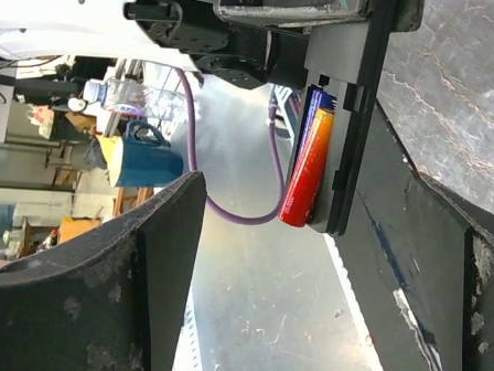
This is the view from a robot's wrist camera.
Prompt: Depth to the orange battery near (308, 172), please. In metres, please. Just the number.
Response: 0.151

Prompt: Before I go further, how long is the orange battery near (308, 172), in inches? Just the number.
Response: 1.7

